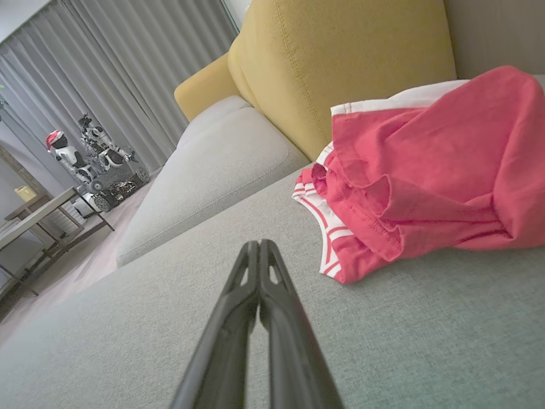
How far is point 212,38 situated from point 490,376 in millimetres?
3866

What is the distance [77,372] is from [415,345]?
336mm

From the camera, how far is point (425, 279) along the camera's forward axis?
0.625ft

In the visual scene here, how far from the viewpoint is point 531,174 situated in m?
0.173

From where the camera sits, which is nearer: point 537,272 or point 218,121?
point 537,272

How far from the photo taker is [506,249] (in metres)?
0.182

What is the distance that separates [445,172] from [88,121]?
12.421ft

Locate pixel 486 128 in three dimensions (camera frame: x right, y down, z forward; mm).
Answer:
(154, -55, 210)

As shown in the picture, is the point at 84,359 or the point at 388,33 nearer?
the point at 84,359

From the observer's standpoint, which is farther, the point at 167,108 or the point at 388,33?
the point at 167,108

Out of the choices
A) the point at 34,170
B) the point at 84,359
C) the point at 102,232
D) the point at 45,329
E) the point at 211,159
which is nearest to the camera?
the point at 84,359

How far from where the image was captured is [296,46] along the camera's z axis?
20.07 inches

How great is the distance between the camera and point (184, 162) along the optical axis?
39.77 inches

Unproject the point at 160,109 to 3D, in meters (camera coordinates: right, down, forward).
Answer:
(-1.405, -1.194, 3.540)

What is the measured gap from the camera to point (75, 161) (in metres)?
3.284

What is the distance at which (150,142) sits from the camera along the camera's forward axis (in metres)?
3.663

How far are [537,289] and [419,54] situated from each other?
506 mm

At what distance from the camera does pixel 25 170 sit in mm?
2931

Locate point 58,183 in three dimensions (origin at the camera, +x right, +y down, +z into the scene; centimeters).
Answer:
(-278.5, -28.4, 348.6)

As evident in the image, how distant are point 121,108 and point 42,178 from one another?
1.289m

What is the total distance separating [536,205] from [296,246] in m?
0.175

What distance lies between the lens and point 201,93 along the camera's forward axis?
9.034 feet

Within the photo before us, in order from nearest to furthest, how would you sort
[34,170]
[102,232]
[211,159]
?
1. [211,159]
2. [102,232]
3. [34,170]
